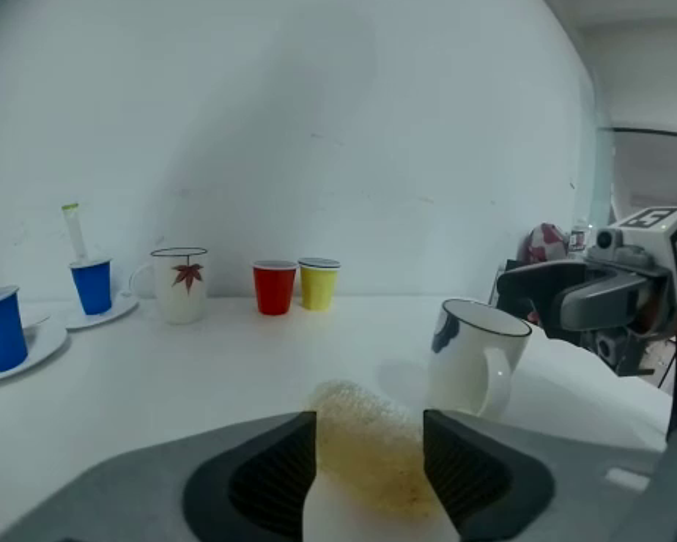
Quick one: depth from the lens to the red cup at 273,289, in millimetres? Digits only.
335

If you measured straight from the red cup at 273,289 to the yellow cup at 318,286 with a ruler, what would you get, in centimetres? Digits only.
7.5

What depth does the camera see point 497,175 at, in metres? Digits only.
0.572

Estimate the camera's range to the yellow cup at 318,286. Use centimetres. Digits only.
37.1

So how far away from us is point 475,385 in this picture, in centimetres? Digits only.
12.8

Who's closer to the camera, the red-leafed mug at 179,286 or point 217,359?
point 217,359

